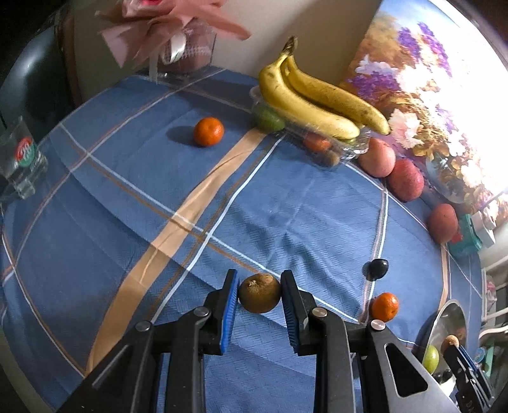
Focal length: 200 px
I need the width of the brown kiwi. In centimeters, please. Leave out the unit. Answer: 2.6
